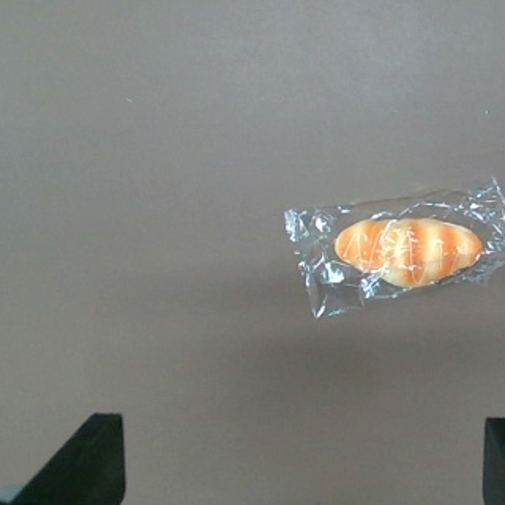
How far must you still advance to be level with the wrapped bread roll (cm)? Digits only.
38.2
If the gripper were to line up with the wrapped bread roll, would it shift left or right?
right
